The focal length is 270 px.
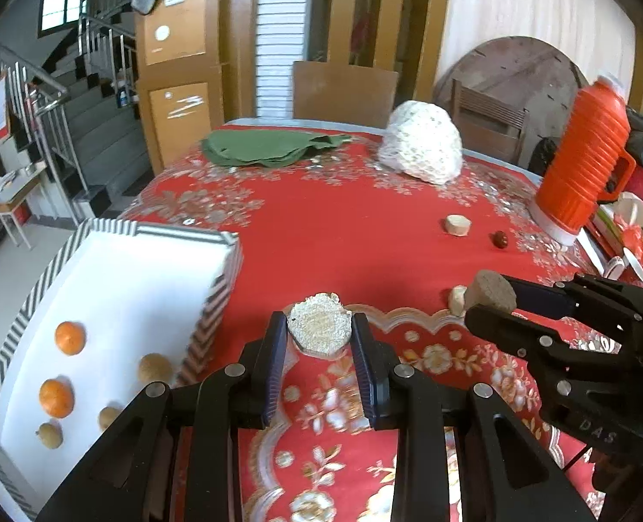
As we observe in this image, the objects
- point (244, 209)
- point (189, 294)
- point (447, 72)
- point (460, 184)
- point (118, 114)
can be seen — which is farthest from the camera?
point (118, 114)

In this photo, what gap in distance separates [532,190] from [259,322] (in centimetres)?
67.6

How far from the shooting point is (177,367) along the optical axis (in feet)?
0.567

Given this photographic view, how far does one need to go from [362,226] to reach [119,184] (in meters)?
2.219

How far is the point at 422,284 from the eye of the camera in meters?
0.257

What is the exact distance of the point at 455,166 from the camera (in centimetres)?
39.7

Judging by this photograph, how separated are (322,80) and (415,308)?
92.9 cm

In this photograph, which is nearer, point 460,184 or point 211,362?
point 211,362

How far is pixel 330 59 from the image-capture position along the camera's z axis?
786 mm

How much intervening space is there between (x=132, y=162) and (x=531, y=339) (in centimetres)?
264.3

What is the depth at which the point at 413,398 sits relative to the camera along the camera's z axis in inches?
2.64

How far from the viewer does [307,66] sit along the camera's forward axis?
0.787 m

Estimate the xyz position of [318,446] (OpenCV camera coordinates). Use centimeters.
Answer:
(-0.2, 12.6, 14.9)

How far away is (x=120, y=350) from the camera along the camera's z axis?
17.1 cm

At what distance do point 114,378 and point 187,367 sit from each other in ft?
0.294

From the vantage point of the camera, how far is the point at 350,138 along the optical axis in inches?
19.63

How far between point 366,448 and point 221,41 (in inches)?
44.93

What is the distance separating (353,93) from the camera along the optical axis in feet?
2.792

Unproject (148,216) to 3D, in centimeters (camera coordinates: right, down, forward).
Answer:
(-23.0, -5.8, 29.8)

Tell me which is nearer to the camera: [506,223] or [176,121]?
[506,223]

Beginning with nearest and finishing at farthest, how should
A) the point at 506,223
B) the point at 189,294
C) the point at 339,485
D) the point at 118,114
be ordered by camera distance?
the point at 339,485 → the point at 189,294 → the point at 506,223 → the point at 118,114

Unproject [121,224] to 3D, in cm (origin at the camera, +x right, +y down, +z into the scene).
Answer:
(-22.3, -4.0, 23.4)

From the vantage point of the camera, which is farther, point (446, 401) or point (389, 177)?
point (389, 177)
